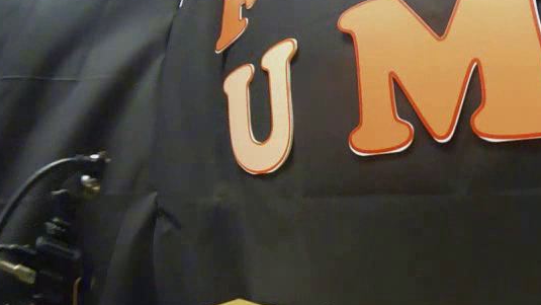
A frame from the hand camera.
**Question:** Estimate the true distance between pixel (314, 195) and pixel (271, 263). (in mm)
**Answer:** 251 mm

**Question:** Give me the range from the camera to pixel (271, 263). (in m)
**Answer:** 0.725 m

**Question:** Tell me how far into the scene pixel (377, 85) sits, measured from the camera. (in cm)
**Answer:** 48.2 cm

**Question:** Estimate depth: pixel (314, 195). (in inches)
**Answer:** 23.8 in

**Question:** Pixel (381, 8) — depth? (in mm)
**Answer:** 473 mm

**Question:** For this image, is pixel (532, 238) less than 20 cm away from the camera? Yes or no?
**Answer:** no

